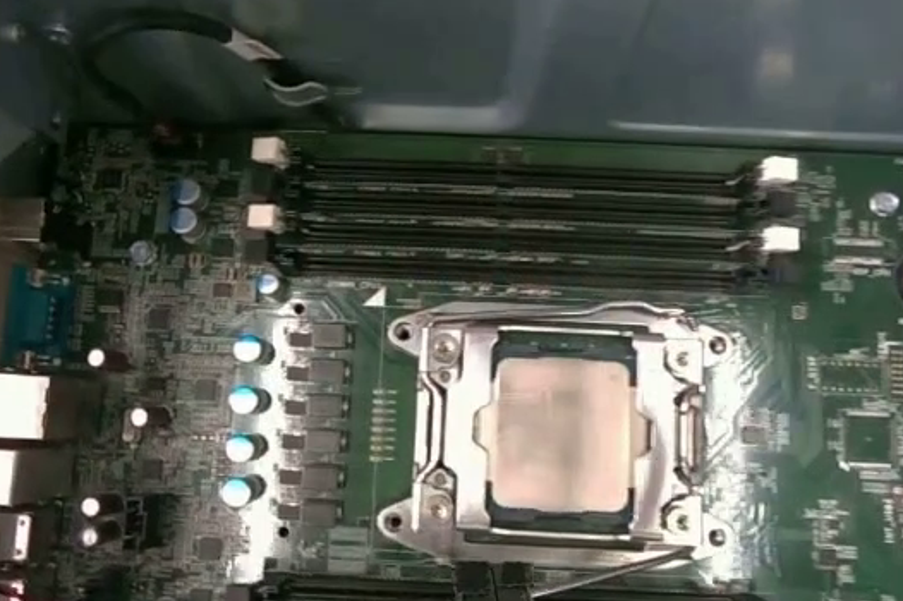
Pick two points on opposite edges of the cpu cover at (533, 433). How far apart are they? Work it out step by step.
Real size ≈ 8.3 cm
Endpoints: (416, 431), (705, 438)
Apparent size = √((705 − 416)² + (438 − 431)²) = 289 px
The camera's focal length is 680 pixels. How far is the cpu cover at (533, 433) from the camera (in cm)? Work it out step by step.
Depth = focal length × real size ÷ apparent size = 680 × 8.3 ÷ 289 = 19.5 cm
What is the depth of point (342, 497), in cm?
19.9
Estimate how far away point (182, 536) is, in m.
0.199
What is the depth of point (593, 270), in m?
0.205
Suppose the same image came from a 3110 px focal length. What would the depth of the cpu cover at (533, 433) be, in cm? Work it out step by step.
Depth = focal length × real size ÷ apparent size = 3110 × 8.3 ÷ 289 = 89.3 cm
